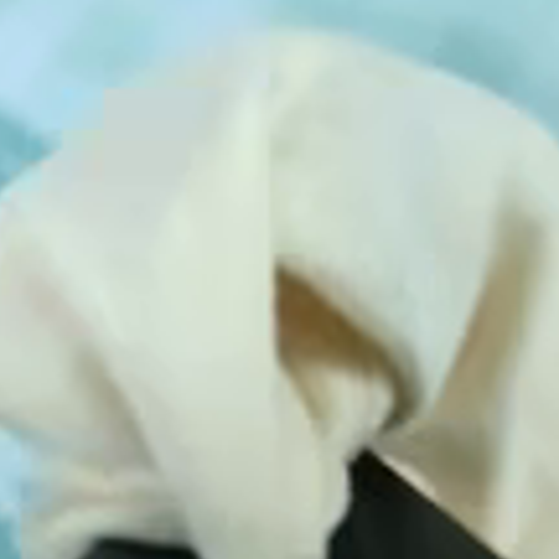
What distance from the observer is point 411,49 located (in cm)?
54.8

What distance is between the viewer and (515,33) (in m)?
0.540

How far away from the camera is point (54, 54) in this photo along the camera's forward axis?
60.4cm

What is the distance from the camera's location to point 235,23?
1.893 feet

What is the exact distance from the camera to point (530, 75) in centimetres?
53.1

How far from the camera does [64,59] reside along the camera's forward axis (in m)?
0.602

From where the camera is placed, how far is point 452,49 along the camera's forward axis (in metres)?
0.545

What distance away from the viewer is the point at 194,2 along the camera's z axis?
0.588 metres
